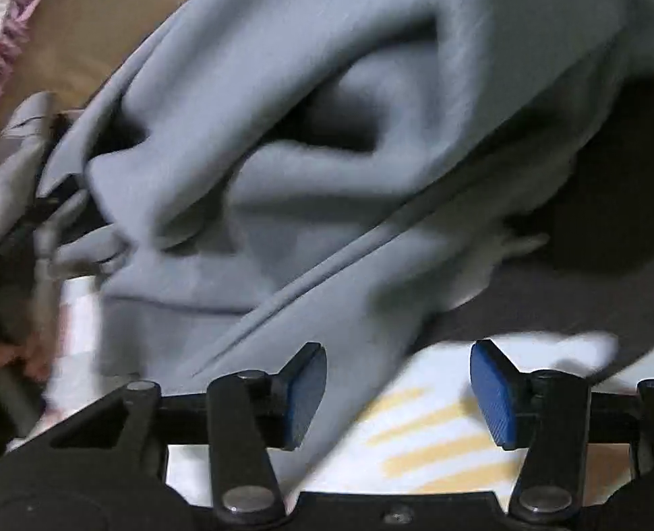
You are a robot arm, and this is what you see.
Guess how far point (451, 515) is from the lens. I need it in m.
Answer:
0.055 m
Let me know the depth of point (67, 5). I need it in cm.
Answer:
54.8 cm
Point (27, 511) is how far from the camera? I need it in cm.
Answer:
5.1 cm
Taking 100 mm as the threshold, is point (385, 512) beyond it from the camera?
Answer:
No
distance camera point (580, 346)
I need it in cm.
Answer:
14.8 cm
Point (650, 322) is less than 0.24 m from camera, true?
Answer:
Yes
